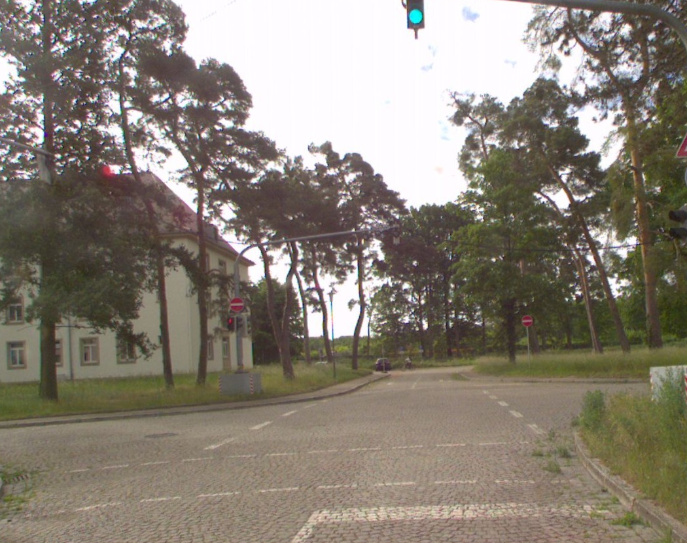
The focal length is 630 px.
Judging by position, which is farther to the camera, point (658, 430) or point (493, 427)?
point (493, 427)

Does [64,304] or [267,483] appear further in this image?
[64,304]

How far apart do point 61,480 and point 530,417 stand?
9.08 m

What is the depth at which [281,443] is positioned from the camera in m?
11.9

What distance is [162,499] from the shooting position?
762 cm

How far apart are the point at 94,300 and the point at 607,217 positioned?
909 inches

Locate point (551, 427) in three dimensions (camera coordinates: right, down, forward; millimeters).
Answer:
(4013, 2931, 11484)

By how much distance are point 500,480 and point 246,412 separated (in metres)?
14.3

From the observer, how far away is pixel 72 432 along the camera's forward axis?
1696cm

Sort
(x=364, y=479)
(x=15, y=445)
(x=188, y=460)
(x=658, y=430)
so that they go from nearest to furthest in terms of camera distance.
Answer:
(x=658, y=430)
(x=364, y=479)
(x=188, y=460)
(x=15, y=445)

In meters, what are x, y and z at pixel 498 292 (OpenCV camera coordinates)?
(9.33, 1.23, 36.75)

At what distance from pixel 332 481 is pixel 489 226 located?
30554 mm

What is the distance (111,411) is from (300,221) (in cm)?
1200

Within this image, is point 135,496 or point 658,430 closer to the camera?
point 658,430

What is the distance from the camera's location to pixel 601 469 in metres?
6.80

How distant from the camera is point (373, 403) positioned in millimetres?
20120

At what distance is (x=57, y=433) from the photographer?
1704 centimetres

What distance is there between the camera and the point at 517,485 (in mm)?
6872

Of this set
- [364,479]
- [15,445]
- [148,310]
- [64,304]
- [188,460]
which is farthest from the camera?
[148,310]

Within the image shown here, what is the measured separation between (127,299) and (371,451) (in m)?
17.2

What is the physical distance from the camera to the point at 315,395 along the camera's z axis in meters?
27.7

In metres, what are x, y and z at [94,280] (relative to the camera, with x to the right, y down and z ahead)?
(-9.34, 0.49, 26.02)

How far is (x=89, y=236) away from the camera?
2703cm
